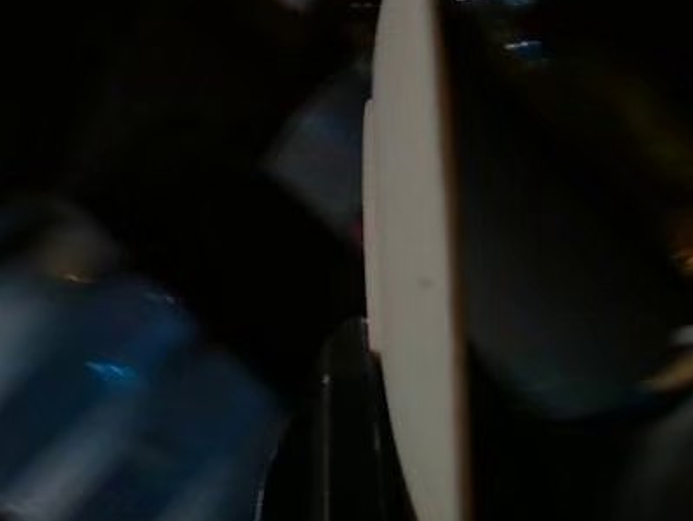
Tell me the distance between the camera and pixel [396, 402].
78 millimetres.
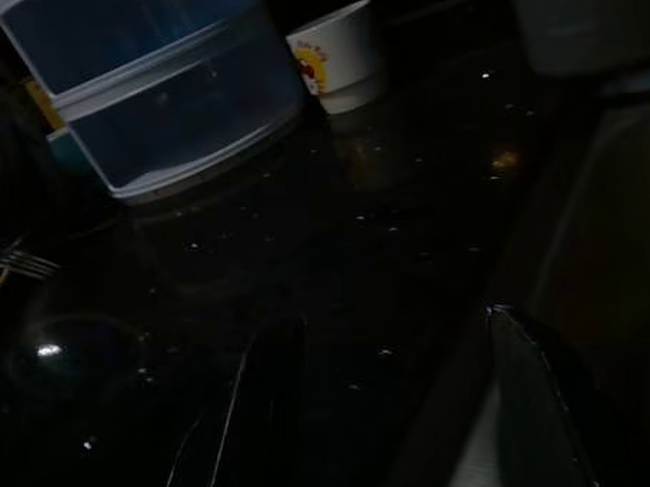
Tell me the distance between the camera and pixel [540, 20].
378 millimetres.
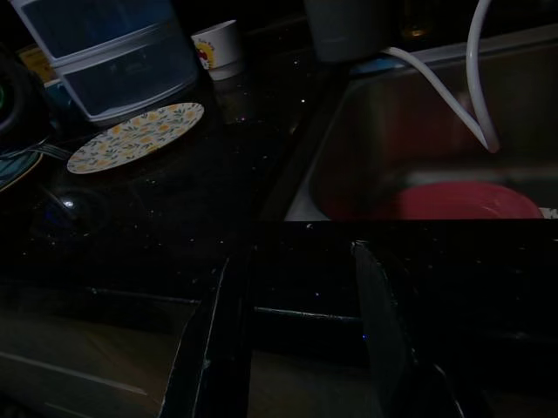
Tell me the distance between the camera and pixel [319, 16].
497 millimetres.
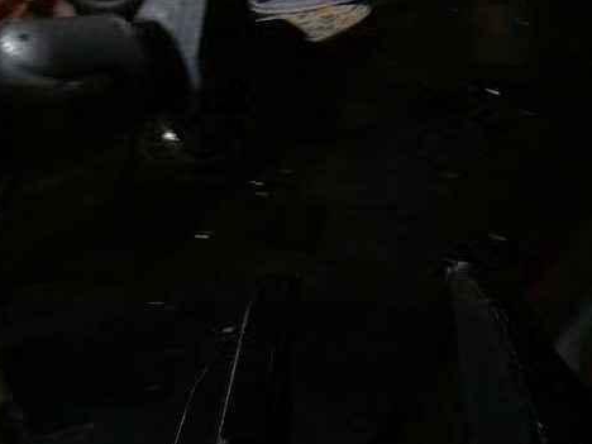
Tell me the distance between the camera and pixel [491, 167].
225 millimetres.
